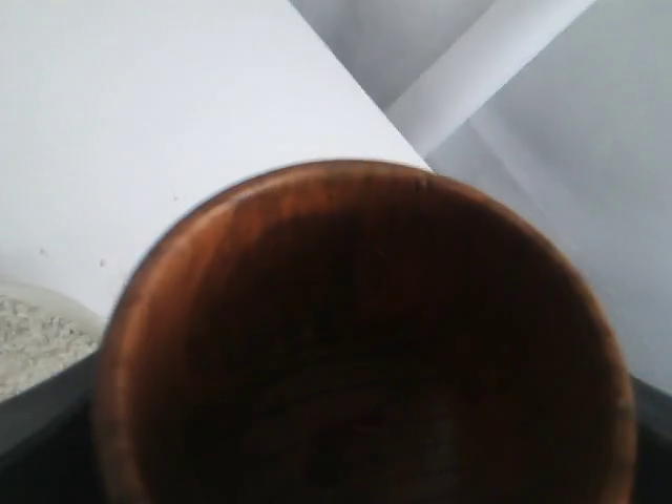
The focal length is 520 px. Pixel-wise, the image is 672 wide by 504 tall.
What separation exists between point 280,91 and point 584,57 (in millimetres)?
285

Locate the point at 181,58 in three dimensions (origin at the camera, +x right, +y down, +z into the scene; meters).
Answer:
(-0.132, -0.149, 0.446)

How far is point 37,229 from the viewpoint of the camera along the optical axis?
323 millimetres

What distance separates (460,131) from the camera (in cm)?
61.9

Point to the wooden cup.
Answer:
(358,336)

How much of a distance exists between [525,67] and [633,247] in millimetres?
221

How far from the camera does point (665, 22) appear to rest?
1.426 ft

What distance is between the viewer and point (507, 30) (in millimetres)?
479

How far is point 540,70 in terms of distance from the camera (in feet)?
1.71

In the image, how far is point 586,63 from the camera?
0.49m

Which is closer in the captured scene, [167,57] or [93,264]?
[93,264]

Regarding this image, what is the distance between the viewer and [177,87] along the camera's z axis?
0.43m

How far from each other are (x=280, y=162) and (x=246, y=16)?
0.17 meters

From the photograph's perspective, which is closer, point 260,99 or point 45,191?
point 45,191

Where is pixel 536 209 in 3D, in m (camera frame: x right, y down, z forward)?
(0.234, -0.026, 0.606)

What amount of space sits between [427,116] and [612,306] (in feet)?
1.00

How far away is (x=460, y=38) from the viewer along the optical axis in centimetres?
52.1

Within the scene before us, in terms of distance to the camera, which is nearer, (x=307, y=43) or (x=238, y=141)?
(x=238, y=141)
